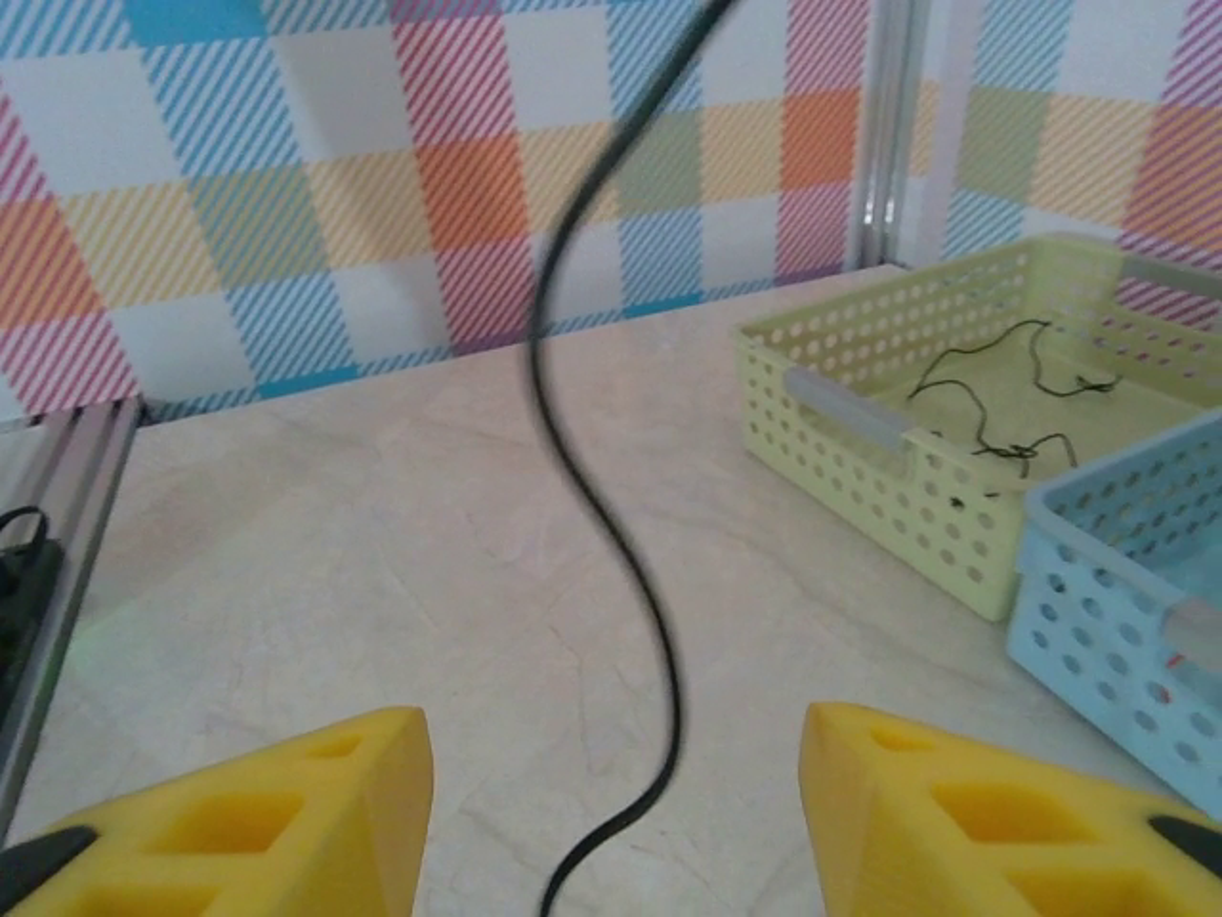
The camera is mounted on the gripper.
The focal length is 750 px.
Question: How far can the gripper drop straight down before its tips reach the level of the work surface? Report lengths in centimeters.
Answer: 18 centimetres

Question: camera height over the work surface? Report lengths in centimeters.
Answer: 26 centimetres

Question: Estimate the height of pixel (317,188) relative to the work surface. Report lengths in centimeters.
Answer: 14 centimetres

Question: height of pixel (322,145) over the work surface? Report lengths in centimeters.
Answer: 17 centimetres

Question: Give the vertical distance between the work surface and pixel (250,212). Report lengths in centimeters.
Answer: 13 centimetres

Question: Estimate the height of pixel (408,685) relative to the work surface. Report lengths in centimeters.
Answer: 0 centimetres

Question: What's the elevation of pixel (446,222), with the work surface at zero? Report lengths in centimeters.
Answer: 10 centimetres

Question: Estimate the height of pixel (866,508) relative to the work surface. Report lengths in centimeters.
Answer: 2 centimetres

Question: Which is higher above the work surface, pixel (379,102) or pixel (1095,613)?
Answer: pixel (379,102)

